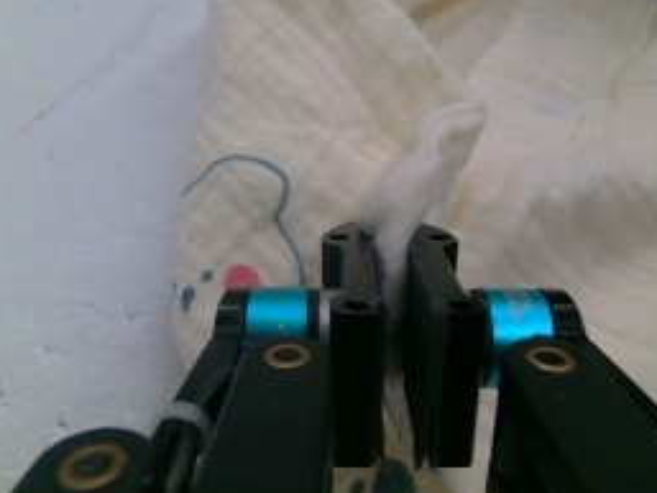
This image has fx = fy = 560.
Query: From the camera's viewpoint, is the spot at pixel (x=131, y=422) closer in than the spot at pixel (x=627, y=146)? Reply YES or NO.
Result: YES
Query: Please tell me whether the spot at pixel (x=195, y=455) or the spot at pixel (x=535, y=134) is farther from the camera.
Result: The spot at pixel (x=535, y=134)
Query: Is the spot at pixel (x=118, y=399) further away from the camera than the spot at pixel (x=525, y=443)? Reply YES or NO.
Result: YES
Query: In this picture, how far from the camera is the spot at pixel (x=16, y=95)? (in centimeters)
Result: ~17.2cm
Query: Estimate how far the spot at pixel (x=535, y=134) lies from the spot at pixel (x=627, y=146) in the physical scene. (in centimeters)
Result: ~2.6cm
